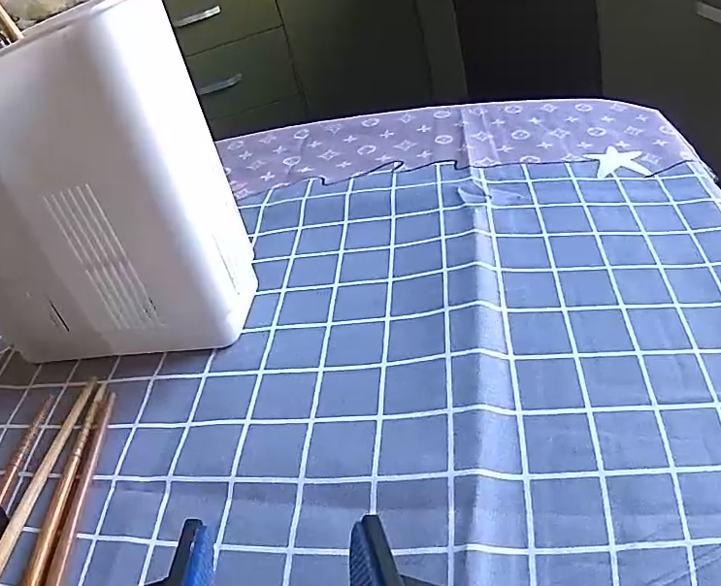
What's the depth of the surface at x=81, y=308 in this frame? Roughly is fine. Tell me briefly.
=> The surface at x=81, y=308 appears at a camera distance of 25 centimetres.
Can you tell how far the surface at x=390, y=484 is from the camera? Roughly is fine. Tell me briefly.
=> The distance from the camera to the surface at x=390, y=484 is 19 centimetres.
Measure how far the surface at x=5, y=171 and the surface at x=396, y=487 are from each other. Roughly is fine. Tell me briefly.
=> Taking depth into account, the surface at x=5, y=171 and the surface at x=396, y=487 are 19 centimetres apart.
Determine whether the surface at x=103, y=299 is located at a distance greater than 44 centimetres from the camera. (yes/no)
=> no
